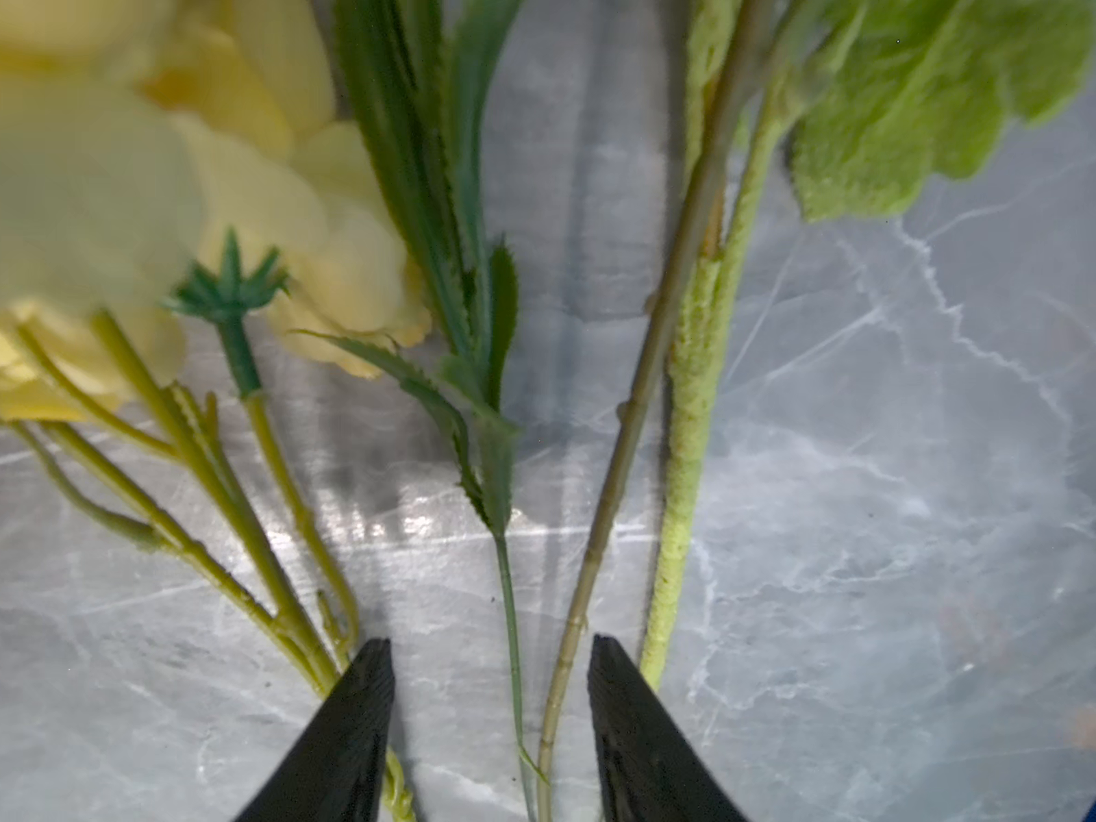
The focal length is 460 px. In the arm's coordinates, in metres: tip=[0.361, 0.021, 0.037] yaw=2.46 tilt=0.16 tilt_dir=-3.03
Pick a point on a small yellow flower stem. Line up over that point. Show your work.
Small yellow flower stem: at (55, 378)
Going straight down, the gripper lands at: (483, 576)
Gap right in the picture ~ -0.065 m
Gap up in the picture ~ 0.059 m
Picture right, in the arm's axes = (cos(yaw), sin(yaw)) = (cos(2.46), sin(2.46)) = (-0.777, 0.630)
Picture up, in the arm's axes = (-sin(yaw), cos(yaw)) = (-0.630, -0.777)
Move = gap right * picture right + gap up * picture up = -0.065 * (-0.777, 0.630) + 0.059 * (-0.630, -0.777) = (0.013, -0.087) m
Goal = tip + move = (0.361, 0.021) + (0.013, -0.087) = (0.374, -0.066) m
Distance to move = sqrt(0.013**2 + (-0.087)**2) = 0.088 m
Already lined up (within 0.02 m)? 0.088 >= 0.02, so no
